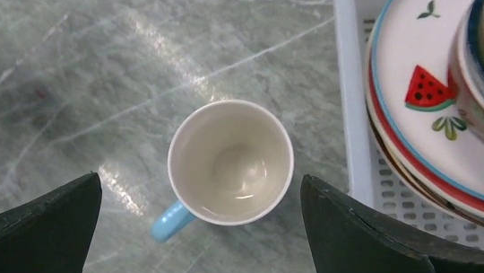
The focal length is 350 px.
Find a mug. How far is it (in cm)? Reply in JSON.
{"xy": [231, 153], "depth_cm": 33.1}
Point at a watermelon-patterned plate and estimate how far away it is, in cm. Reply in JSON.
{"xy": [418, 21], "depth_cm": 26.5}
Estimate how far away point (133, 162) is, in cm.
34.6
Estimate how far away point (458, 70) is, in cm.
19.7
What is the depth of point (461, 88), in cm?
20.3
